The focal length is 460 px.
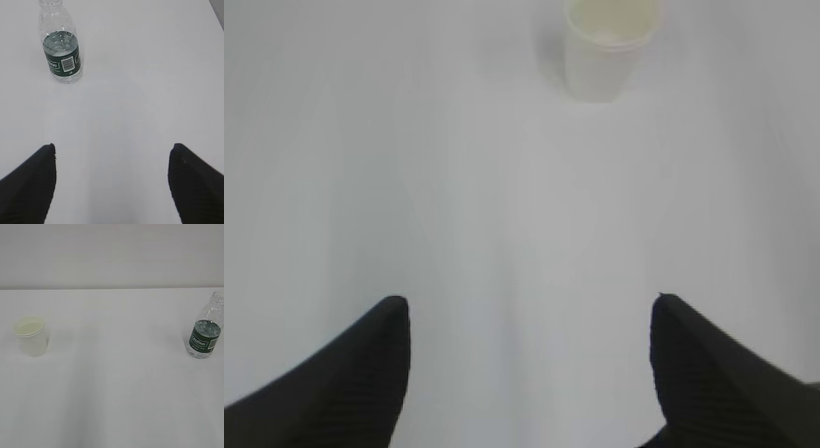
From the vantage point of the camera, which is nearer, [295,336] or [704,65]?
[295,336]

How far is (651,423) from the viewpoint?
31.9 cm

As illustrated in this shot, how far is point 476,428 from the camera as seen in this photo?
319mm

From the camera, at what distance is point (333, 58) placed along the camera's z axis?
0.425m

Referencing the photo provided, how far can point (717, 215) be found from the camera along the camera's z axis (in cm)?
36.9

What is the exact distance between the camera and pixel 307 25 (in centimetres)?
43.7

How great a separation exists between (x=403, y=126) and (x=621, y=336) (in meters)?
0.249

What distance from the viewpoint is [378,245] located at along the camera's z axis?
0.362 meters

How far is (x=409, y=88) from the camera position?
1.354 ft

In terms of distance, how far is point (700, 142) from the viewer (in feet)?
1.283

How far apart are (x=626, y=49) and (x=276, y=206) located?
29.9 cm

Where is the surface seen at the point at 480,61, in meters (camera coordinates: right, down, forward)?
(-0.038, -0.135, 0.422)

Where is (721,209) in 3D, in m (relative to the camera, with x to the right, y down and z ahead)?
(0.160, 0.001, 0.370)

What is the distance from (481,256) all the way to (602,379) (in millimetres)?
126

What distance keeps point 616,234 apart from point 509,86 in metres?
0.163

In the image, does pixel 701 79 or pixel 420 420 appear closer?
pixel 420 420

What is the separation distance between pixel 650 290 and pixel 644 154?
0.115 m

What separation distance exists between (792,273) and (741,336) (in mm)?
65

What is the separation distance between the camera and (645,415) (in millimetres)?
321

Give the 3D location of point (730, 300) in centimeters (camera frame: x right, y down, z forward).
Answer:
(15.6, 6.9, 34.6)

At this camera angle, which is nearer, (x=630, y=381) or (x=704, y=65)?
(x=630, y=381)
